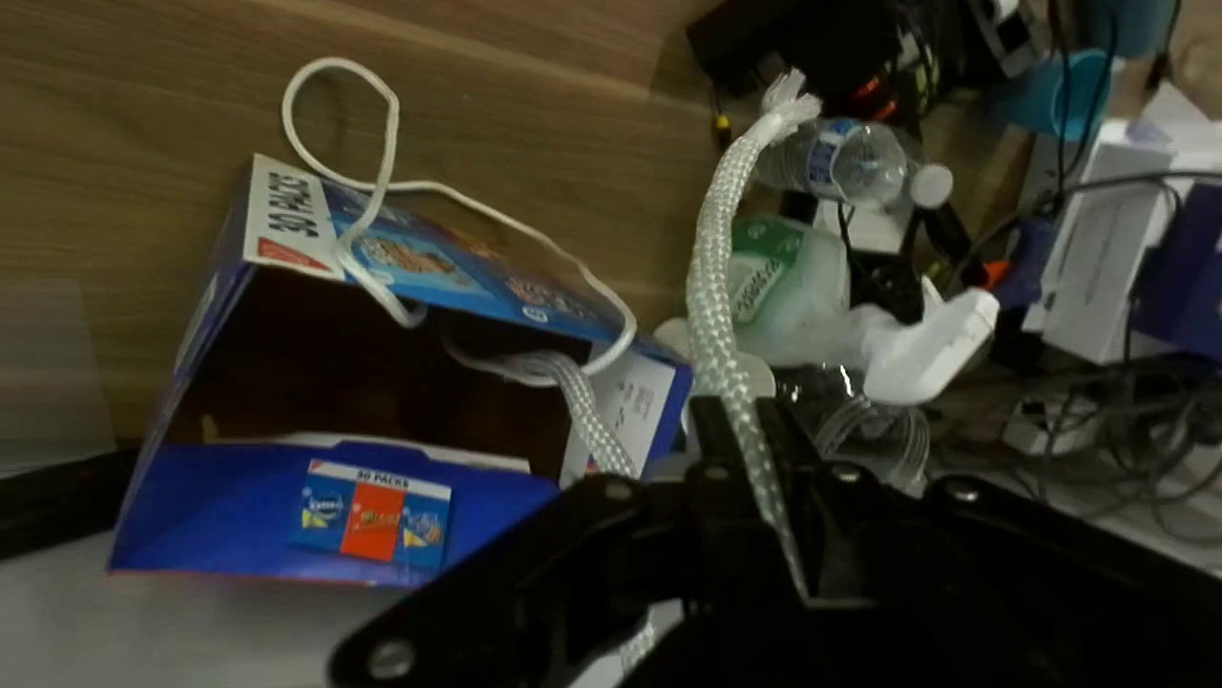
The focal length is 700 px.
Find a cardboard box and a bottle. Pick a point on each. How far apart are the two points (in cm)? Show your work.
Cardboard box: pixel (299, 361), depth ≈ 53.9 cm
Bottle: pixel (851, 161), depth ≈ 52.9 cm
Gap in the image plane ≈ 44.8 cm
Depth gap = 53.9 - 52.9 = 1.0 cm
Total distance = √(gap in the image plane² + depth gap²) = √(44.8² + 1.0²) = 44.8 cm
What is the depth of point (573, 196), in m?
0.570
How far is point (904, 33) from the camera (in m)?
0.534
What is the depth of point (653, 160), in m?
0.584
